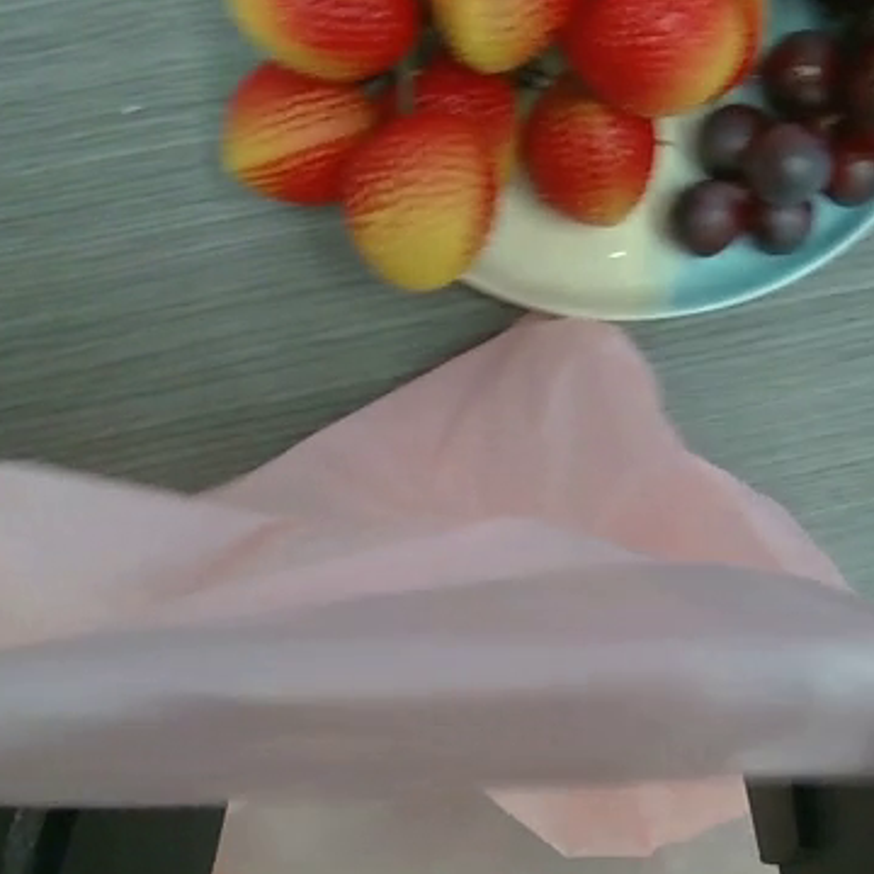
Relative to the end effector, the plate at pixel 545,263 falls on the right.
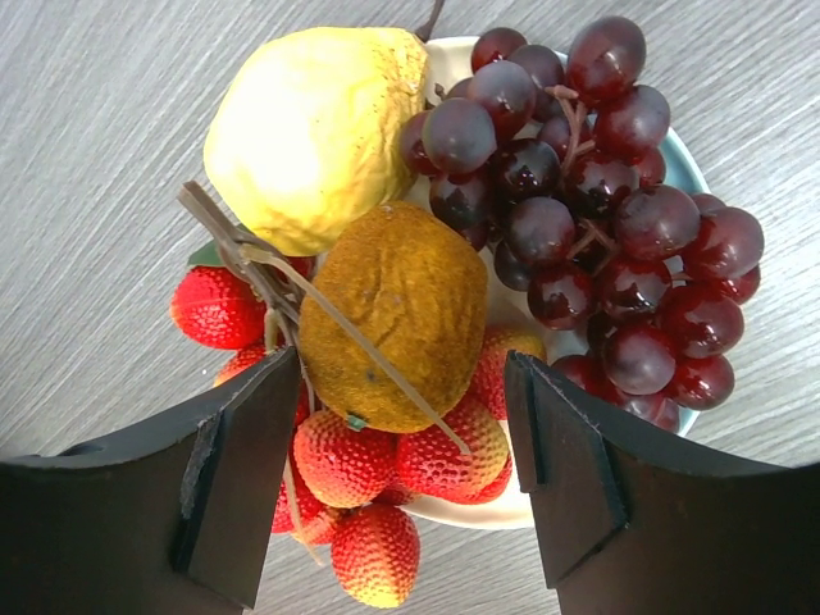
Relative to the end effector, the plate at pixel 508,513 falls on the right.
